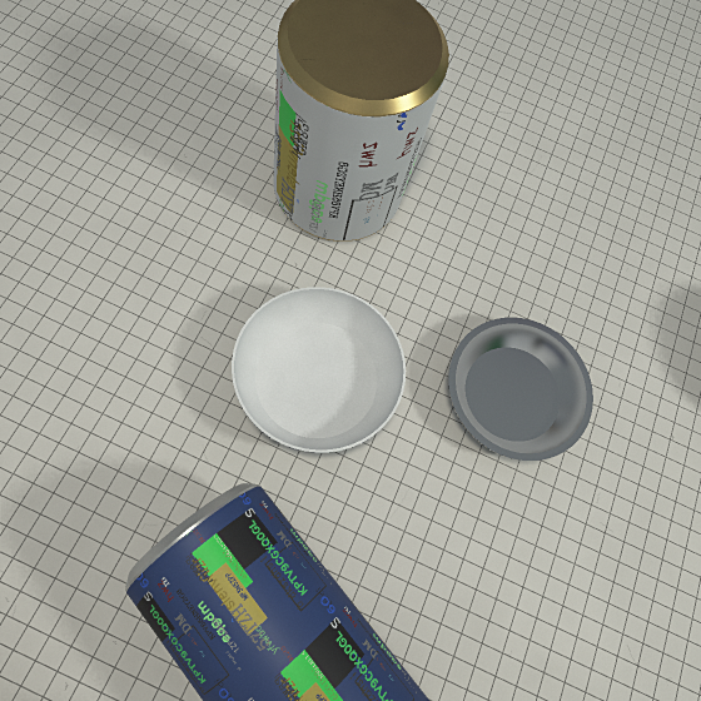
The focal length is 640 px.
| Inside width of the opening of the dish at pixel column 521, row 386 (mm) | 69 |
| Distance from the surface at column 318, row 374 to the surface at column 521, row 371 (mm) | 109 |
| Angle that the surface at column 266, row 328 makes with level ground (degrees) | 55 |
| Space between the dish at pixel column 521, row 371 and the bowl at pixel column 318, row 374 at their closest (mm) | 25 |
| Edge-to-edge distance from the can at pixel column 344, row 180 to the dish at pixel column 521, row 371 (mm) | 78 |
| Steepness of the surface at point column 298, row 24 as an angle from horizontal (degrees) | 0 |
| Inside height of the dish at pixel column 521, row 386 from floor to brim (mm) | 12 |
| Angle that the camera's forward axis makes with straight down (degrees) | 22 |
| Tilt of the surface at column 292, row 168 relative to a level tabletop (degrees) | 90 |
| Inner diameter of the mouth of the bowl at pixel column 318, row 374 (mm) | 81 |
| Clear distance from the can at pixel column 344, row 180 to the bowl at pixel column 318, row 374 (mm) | 40 |
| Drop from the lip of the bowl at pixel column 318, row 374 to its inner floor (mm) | 20 |
